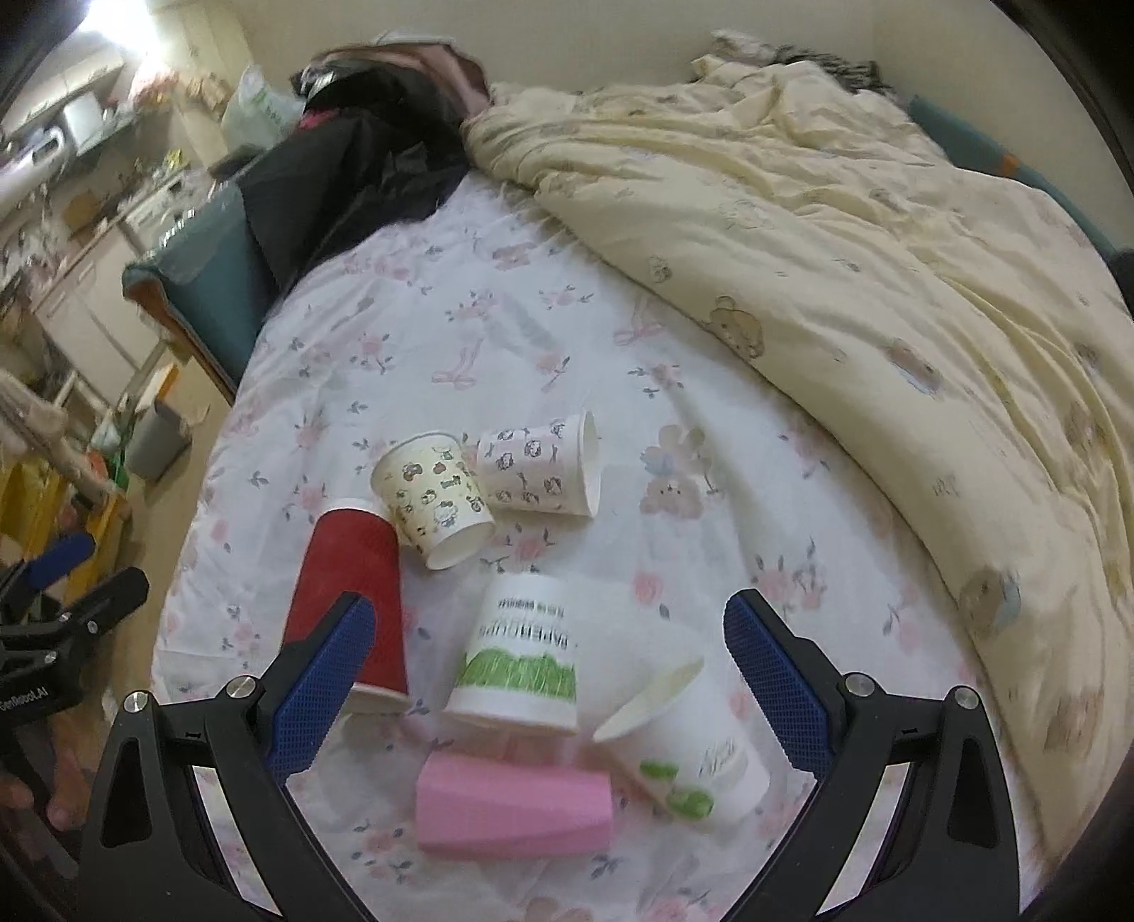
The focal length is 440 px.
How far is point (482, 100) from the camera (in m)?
0.757
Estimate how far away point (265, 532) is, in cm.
32.2
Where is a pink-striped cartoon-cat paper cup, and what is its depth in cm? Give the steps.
Pixel: (533, 469)
Opposite edges: (538, 425), (538, 511)
Span in the image = 511 - 425 = 86 px
Actual span ~ 5.5 cm
Distance = focal length * actual span / span in the image = 440 * 5.5 / 86 = 28.1 cm
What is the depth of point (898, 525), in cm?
23.5
